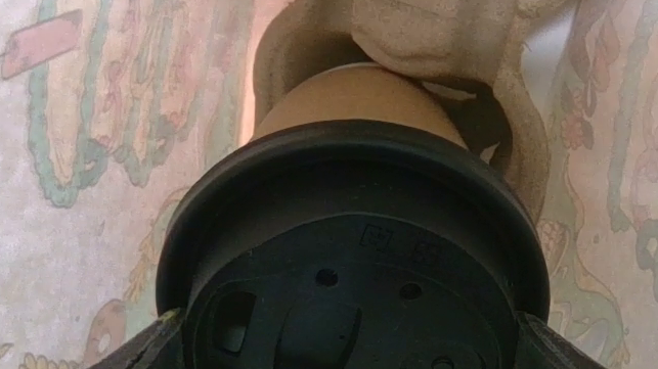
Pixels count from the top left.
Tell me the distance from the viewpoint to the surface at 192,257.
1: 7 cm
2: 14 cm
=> 2
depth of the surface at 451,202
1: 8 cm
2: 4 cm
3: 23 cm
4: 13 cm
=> 4
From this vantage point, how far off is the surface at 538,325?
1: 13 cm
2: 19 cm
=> 1
